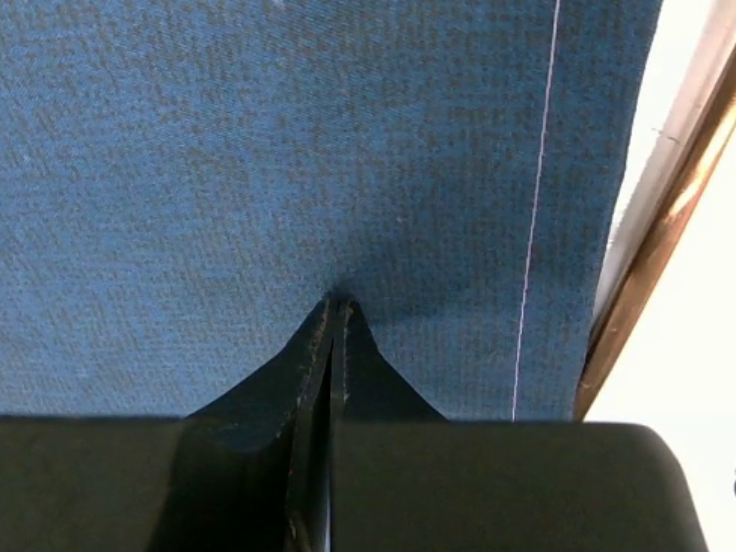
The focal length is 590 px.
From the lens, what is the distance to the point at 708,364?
155 millimetres

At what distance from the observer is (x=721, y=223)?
0.128 meters

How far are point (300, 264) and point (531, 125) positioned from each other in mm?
60

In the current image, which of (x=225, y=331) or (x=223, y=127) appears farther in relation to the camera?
(x=225, y=331)

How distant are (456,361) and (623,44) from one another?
85 mm

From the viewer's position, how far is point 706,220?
12.8cm

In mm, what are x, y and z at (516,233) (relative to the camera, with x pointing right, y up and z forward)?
(32, 9, 129)

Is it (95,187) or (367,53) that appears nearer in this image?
(367,53)

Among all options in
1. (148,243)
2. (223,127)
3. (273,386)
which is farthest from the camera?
(148,243)

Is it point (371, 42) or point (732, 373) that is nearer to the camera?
point (371, 42)

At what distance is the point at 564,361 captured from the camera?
0.151 m

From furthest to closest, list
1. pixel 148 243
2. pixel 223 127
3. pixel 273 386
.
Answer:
pixel 148 243, pixel 223 127, pixel 273 386

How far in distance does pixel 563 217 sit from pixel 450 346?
45 mm

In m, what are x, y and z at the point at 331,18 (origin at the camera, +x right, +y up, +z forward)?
(-0.007, 0.046, 0.103)

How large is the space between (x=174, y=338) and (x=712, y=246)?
0.133 m

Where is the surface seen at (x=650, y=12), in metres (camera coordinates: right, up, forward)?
(0.048, 0.045, 0.098)

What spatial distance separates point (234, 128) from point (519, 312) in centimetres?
7.8

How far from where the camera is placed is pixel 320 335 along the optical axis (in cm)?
11.8

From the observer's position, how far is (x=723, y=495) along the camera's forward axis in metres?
0.191

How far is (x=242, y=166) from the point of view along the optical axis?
0.124 m

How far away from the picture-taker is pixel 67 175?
128 millimetres

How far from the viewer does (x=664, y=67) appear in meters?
0.107
